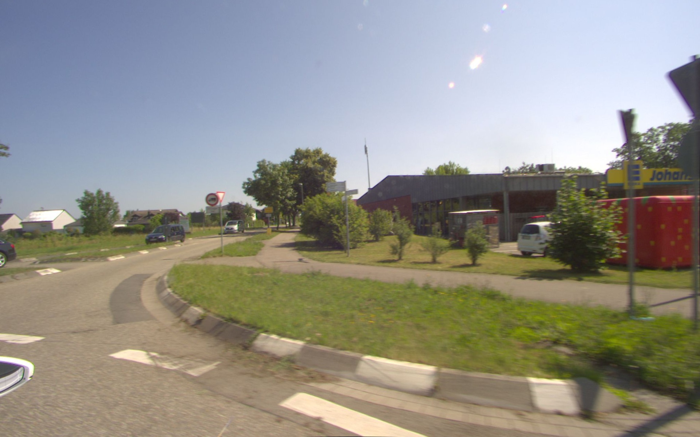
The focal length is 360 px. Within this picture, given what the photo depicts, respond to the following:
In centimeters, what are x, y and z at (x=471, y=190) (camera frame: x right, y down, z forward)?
(991, -275, 2921)

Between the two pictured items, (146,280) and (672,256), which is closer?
(146,280)

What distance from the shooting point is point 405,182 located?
43381 millimetres

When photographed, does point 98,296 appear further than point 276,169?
No

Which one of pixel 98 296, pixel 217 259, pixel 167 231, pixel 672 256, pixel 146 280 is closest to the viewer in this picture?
pixel 98 296

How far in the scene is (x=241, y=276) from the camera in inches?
362

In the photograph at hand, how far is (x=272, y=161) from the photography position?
143 ft

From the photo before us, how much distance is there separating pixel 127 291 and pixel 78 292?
943mm

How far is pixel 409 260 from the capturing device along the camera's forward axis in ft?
45.4

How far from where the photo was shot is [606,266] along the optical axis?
37.8 feet

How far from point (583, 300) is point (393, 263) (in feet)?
23.2

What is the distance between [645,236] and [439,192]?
944 inches

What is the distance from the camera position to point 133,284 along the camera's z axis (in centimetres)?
916

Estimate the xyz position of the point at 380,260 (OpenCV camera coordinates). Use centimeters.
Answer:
(119, 136, 1428)

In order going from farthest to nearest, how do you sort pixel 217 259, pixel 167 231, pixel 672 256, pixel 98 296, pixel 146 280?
pixel 167 231, pixel 217 259, pixel 672 256, pixel 146 280, pixel 98 296

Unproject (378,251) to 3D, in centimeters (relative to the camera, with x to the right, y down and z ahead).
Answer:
(145, 130, 1820)

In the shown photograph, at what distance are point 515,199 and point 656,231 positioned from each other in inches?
865

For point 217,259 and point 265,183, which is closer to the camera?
point 217,259

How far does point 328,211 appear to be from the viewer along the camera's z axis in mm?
20302

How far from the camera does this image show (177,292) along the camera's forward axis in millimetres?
7320

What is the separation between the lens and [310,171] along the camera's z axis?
49404 mm

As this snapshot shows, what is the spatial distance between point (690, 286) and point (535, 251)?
715 centimetres

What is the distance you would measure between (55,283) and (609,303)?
12649 mm
